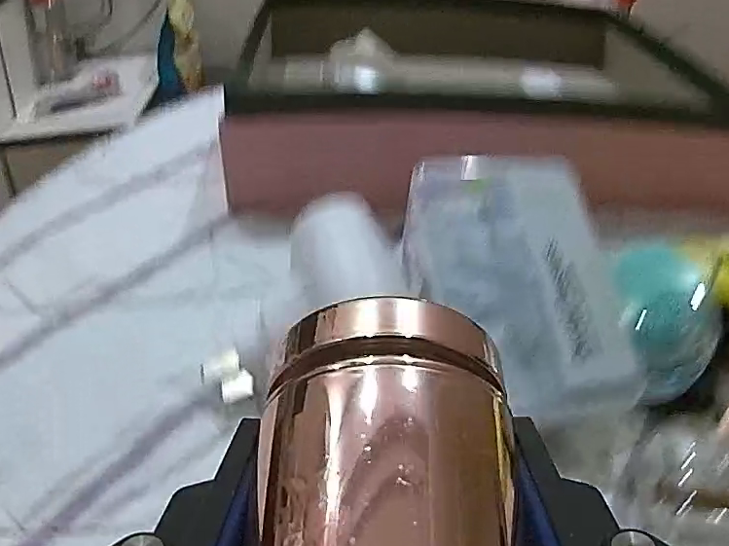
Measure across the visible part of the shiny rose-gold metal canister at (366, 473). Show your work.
Real size: about 4.0 cm
Edges: (257, 466), (514, 484)
Size in the image = sqrt((514 - 257)^2 + (484 - 466)^2) = 258 px
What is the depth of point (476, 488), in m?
0.083
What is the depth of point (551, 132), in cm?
25.7
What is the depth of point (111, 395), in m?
0.179
